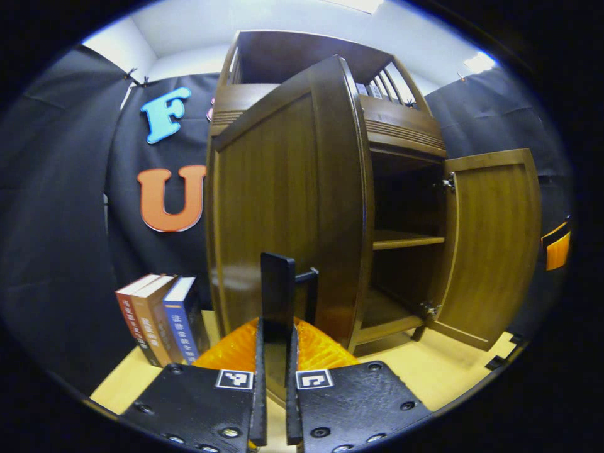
(1) Give me the difference in range between pixel 372,346 and pixel 238,157, the first being farther. Report lengths in centimeters. Roughly is fine. Just the number.
Solution: 23
(2) In terms of distance from the camera, does pixel 367,247 exceed pixel 369,121? (yes/no)
Solution: No.
(3) Let me know the depth of pixel 425,304. Report lengths in centimeters. Roughly is fine. Just the number.
Solution: 46
